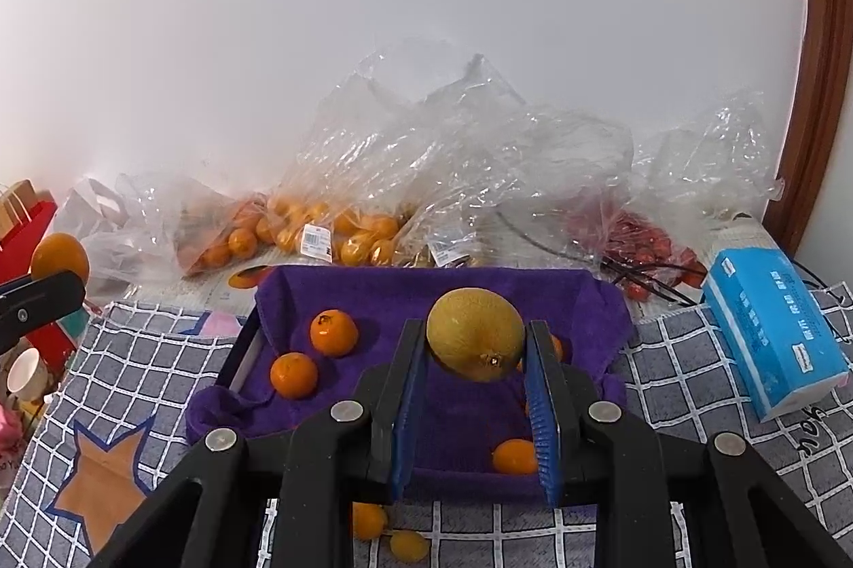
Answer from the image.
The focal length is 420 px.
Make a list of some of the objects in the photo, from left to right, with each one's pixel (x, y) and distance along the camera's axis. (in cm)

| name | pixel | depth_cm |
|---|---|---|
| purple towel | [463, 421] | 30.0 |
| blue tissue pack | [786, 354] | 24.8 |

